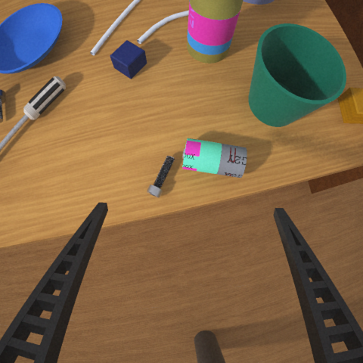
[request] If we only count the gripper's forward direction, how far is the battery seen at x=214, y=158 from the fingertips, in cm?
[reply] 8.8 centimetres
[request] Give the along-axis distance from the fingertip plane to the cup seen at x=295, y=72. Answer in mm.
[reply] 149 millimetres
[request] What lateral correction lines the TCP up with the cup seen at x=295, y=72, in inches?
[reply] 3.8 inches right
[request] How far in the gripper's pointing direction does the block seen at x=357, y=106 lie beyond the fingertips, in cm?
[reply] 13.1 centimetres
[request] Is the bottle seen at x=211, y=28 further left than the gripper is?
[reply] no
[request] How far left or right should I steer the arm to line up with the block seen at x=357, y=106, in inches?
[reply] 6.3 inches right
